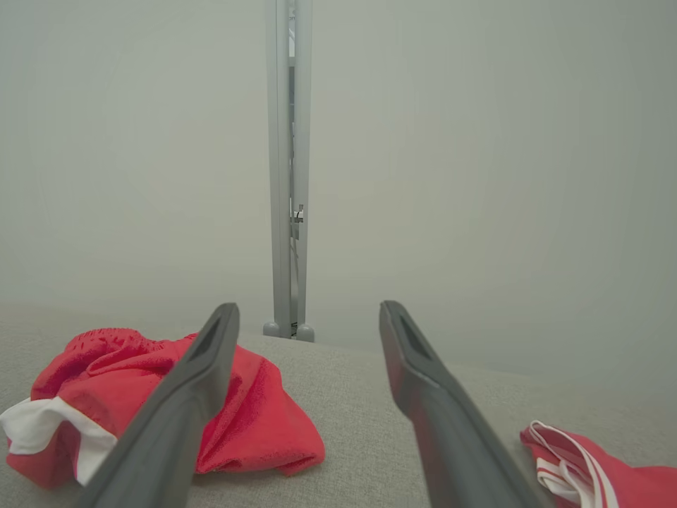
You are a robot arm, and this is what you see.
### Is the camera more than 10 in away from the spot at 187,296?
yep

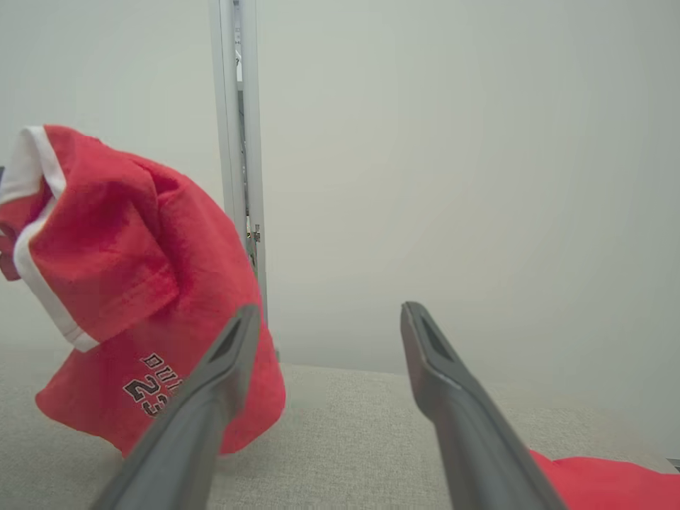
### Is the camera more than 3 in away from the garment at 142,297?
yep

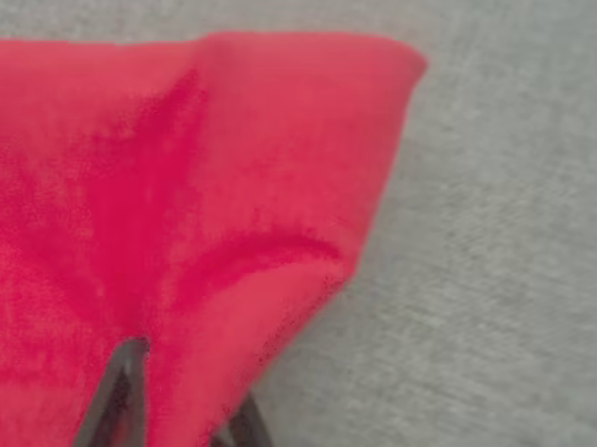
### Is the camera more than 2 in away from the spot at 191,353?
yep

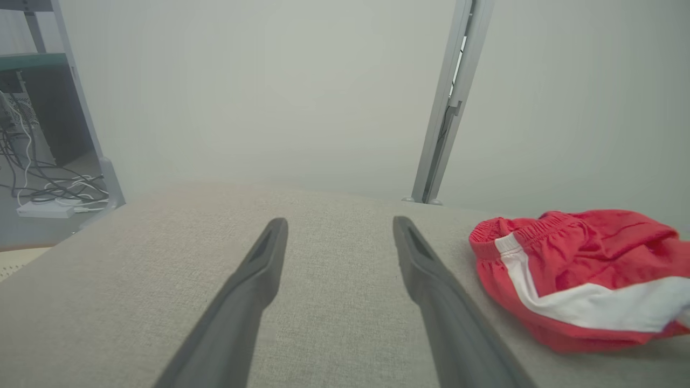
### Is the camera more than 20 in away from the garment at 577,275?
nope

